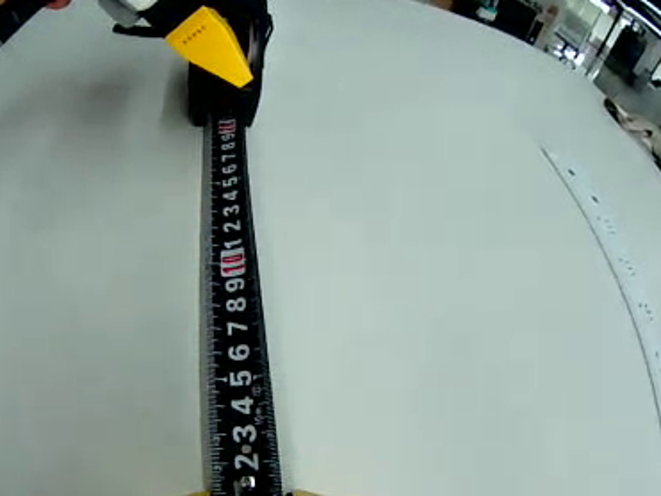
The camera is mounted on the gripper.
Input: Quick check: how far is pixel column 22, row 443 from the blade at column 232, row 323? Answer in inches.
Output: 4.0
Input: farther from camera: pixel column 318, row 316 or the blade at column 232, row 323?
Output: pixel column 318, row 316
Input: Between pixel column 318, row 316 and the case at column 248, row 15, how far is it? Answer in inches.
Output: 6.6
